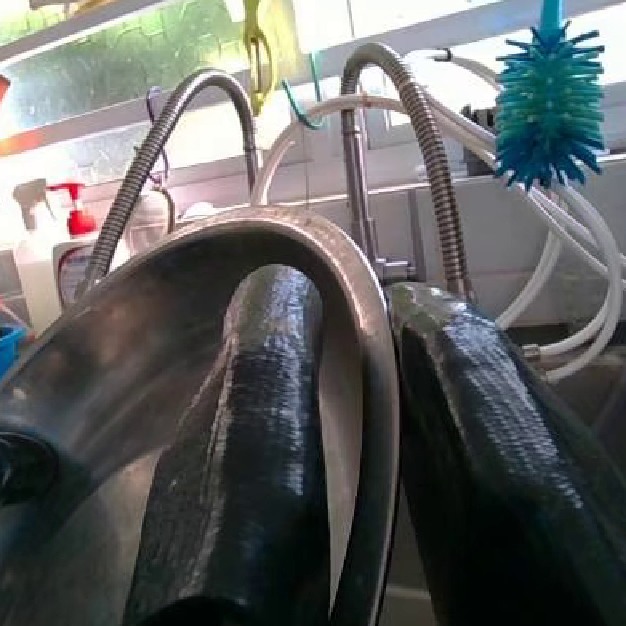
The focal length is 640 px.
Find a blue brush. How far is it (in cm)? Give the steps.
Position in the image: (551, 100)
Opposite edges: (500, 60), (596, 60)
Apparent size = 596 - 500 = 96 px
True size ≈ 4.9 cm
Distance = focal length × true size / apparent size = 640 × 4.9 / 96 = 32.7 cm
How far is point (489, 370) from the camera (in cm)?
7.0
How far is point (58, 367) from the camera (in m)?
0.222
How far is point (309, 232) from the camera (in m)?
0.144
